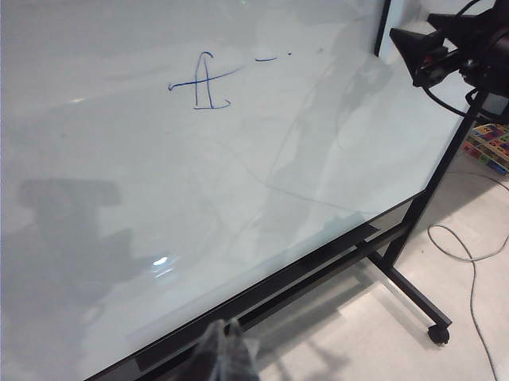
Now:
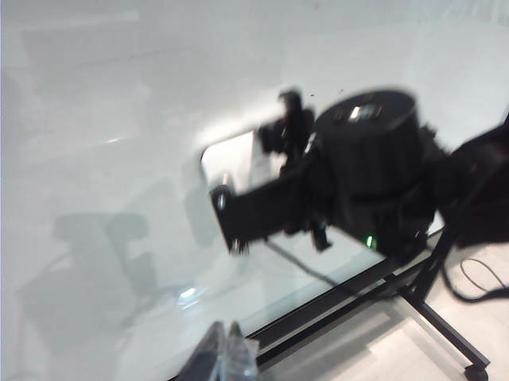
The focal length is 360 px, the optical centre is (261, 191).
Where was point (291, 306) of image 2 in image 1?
[264, 274]
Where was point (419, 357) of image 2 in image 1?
[386, 318]
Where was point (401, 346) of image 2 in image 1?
[369, 308]
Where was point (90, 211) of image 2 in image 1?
[53, 176]
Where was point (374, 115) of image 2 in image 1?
moved
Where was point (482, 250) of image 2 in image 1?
[449, 217]
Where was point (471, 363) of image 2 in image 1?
[434, 323]
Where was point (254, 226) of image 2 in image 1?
moved
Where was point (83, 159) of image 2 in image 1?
[42, 119]
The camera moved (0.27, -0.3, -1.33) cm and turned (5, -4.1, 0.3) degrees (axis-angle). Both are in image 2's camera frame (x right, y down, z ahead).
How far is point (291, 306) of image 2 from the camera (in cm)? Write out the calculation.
Match in image 1: (264, 274)
Lens distortion: small
With the camera's turn undone = (264, 274) rotated by (-5, 4.1, -0.3) degrees = (291, 308)
Shift in y = 308 - 306 = 2 px, too small to triangulate
Estimated depth ~ 73.4 cm
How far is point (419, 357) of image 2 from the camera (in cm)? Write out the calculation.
Match in image 1: (386, 318)
Lens distortion: small
With the camera's turn undone = (386, 318) rotated by (-5, 4.1, -0.3) degrees = (422, 358)
Shift in x = 422 - 419 = 3 px, too small to triangulate
Estimated depth ~ 116.4 cm
